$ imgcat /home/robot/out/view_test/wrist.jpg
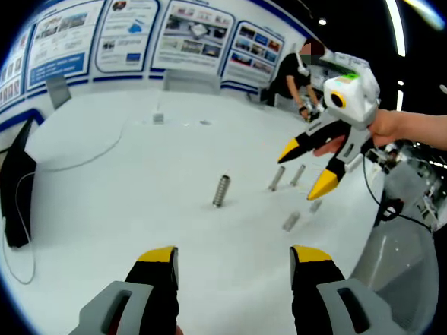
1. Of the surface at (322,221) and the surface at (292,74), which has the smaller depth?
The surface at (322,221)
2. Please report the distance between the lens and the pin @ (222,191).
23.5 cm
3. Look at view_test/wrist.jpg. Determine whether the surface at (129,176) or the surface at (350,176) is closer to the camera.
The surface at (129,176)
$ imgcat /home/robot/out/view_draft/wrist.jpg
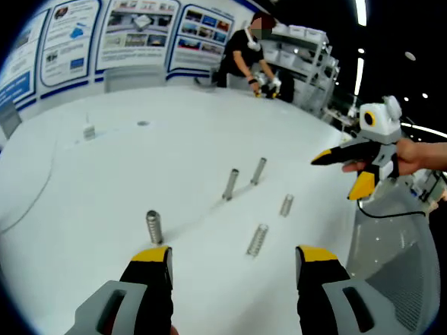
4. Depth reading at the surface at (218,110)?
67.2 cm
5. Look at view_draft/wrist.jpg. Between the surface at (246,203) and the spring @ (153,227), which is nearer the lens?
The spring @ (153,227)
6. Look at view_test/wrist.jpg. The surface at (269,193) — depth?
31.5 cm
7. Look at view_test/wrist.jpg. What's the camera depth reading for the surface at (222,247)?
19.5 cm
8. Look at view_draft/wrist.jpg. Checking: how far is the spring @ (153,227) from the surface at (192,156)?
21.2 cm
